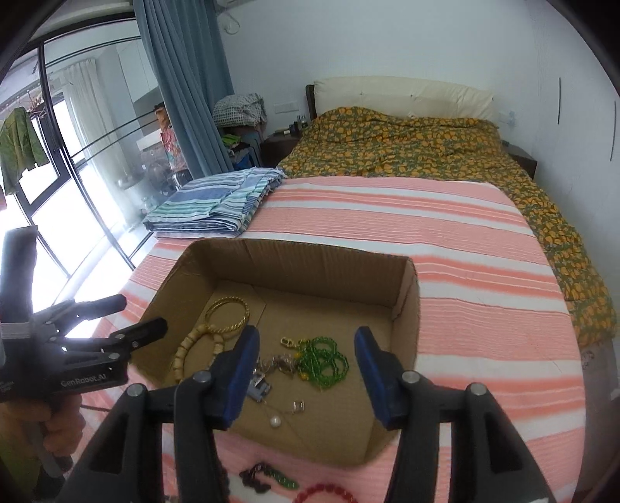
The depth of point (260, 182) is 528 mm.
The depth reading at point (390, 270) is 243 mm.
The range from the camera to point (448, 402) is 62 mm.
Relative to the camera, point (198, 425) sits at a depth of 51 mm.
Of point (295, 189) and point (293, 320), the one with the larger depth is point (295, 189).
